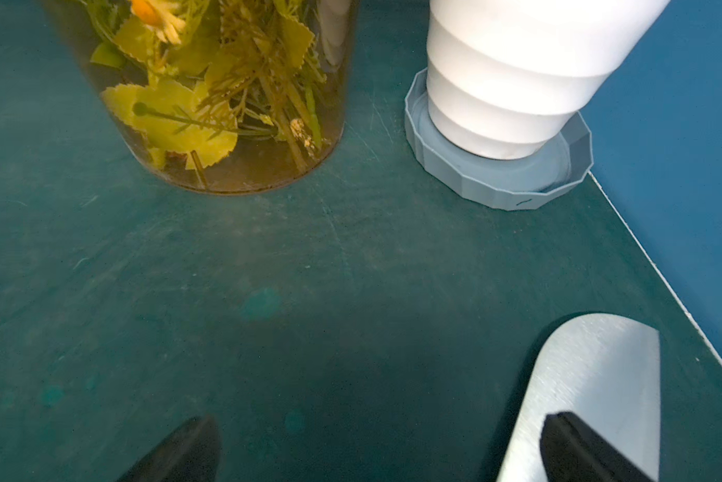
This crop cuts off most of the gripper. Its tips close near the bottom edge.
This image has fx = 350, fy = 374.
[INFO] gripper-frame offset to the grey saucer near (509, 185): Right 0.091 metres / up 0.017 metres / forward 0.178 metres.
